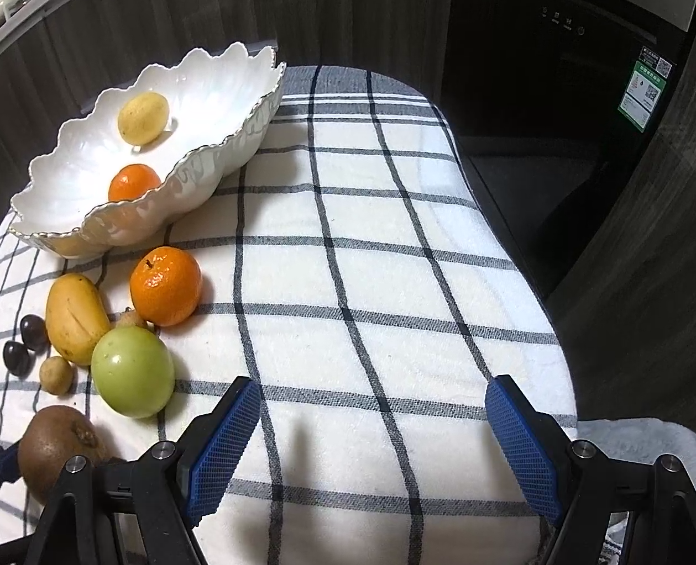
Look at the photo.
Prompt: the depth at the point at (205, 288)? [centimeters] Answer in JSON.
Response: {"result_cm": 20.3}

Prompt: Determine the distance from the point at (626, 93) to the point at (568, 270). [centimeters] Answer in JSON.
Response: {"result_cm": 26.6}

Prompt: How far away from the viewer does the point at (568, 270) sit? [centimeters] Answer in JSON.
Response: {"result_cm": 41.1}

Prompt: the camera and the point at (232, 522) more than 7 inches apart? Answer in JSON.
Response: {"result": false}

